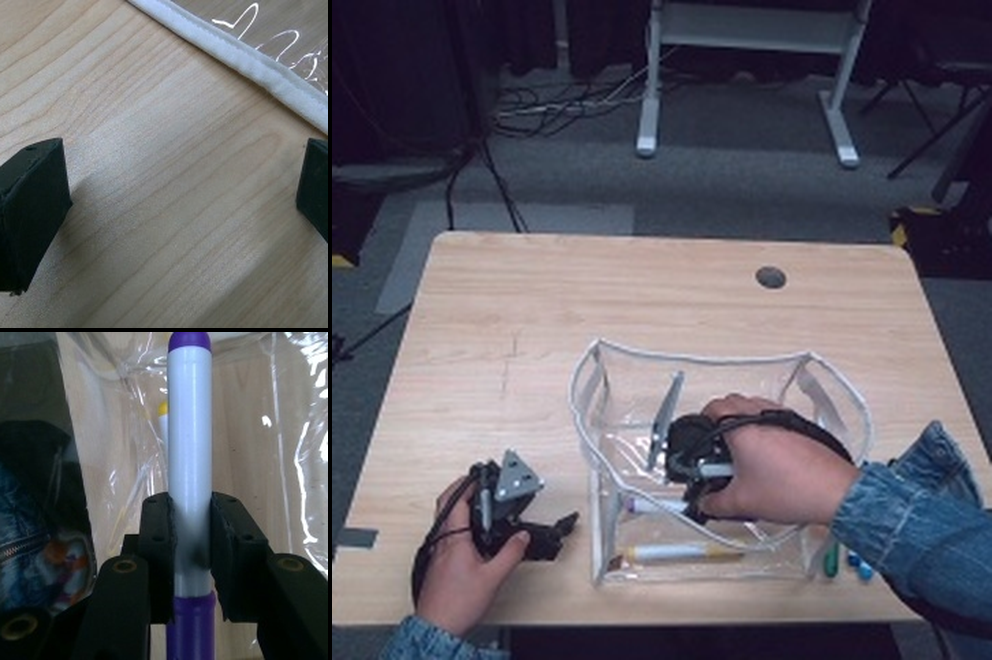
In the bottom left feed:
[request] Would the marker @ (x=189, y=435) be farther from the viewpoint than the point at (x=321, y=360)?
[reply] no
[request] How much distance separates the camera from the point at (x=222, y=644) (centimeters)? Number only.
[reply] 22.8
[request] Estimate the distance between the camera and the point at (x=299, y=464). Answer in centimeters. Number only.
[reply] 20.5
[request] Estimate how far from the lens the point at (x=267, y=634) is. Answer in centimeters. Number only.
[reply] 7.2
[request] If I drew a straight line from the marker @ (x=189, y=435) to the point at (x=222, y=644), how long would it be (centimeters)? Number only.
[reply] 18.8
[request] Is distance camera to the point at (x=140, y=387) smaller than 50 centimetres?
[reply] yes
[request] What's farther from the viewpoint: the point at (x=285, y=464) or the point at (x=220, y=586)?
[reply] point at (x=285, y=464)
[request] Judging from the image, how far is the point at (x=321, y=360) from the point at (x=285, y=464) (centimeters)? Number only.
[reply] 7.1
